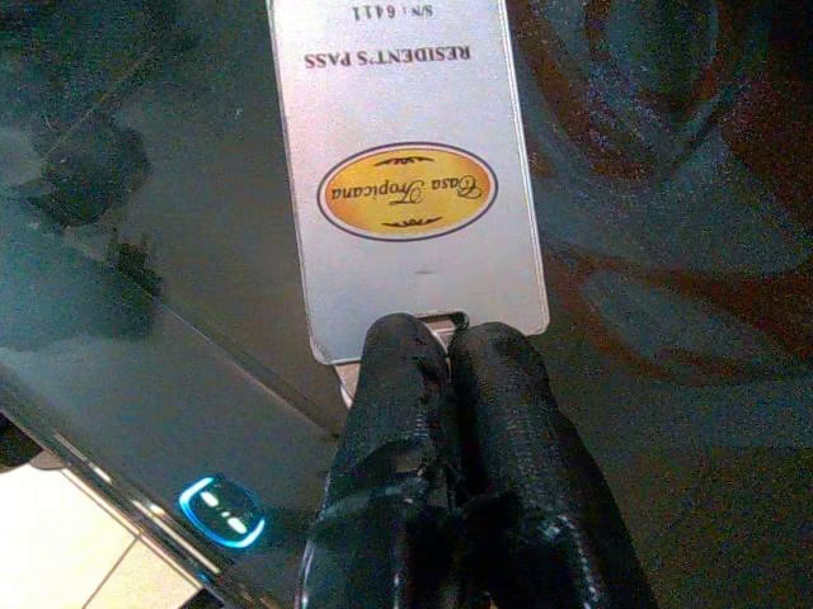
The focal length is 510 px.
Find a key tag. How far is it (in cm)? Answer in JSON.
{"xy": [399, 100], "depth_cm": 11.3}
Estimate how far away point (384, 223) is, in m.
0.110
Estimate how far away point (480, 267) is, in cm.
11.2
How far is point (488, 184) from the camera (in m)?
0.114
